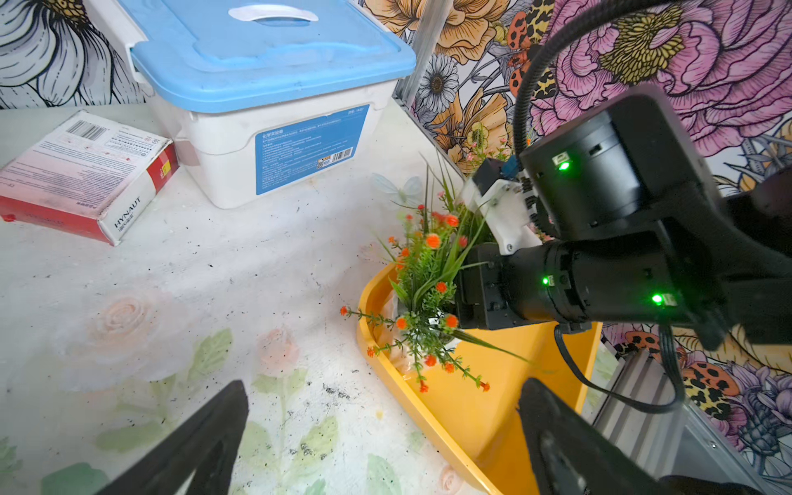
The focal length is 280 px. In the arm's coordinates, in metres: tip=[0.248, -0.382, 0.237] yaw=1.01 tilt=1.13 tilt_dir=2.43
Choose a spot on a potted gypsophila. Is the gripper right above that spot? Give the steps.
Potted gypsophila: at (441, 236)
Spot straight below the gripper: (314, 436)
Gap right in the image ≈ 0.061 m
Gap up in the image ≈ 0.117 m
Image right, in the arm's axes = (cos(yaw), sin(yaw)) = (cos(1.01), sin(1.01)) = (0.532, 0.847)
Image up, in the arm's axes = (-sin(yaw), cos(yaw)) = (-0.847, 0.532)
Move = gap right × image right + gap up × image up = 0.061 × (0.532, 0.847) + 0.117 × (-0.847, 0.532) = (-0.067, 0.114) m
Goal = tip + move = (0.248, -0.382) + (-0.067, 0.114) = (0.181, -0.268) m
Distance to move = √((-0.067)² + 0.114²) = 0.132 m
Lined up (within 0.02 m)? 0.132 ≥ 0.02, so no
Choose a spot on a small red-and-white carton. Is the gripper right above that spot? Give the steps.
Small red-and-white carton: at (81, 184)
Spot straight below the gripper: (314, 436)
Gap right in the image ≈ -0.275 m
Gap up in the image ≈ 0.197 m
Image right, in the arm's axes = (cos(yaw), sin(yaw)) = (cos(1.01), sin(1.01)) = (0.532, 0.847)
Image up, in the arm's axes = (-sin(yaw), cos(yaw)) = (-0.847, 0.532)
Move = gap right × image right + gap up × image up = -0.275 × (0.532, 0.847) + 0.197 × (-0.847, 0.532) = (-0.313, -0.128) m
Goal = tip + move = (0.248, -0.382) + (-0.313, -0.128) = (-0.065, -0.510) m
Distance to move = √((-0.313)² + (-0.128)²) = 0.338 m
Lined up (within 0.02 m)? 0.338 ≥ 0.02, so no
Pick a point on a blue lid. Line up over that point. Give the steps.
Blue lid: at (227, 55)
Spot straight below the gripper: (314, 436)
Gap right in the image ≈ -0.141 m
Gap up in the image ≈ 0.267 m
Image right, in the arm's axes = (cos(yaw), sin(yaw)) = (cos(1.01), sin(1.01)) = (0.532, 0.847)
Image up, in the arm's axes = (-sin(yaw), cos(yaw)) = (-0.847, 0.532)
Move = gap right × image right + gap up × image up = -0.141 × (0.532, 0.847) + 0.267 × (-0.847, 0.532) = (-0.301, 0.023) m
Goal = tip + move = (0.248, -0.382) + (-0.301, 0.023) = (-0.053, -0.359) m
Distance to move = √((-0.301)² + 0.023²) = 0.302 m
Already lined up (within 0.02 m)? 0.302 ≥ 0.02, so no
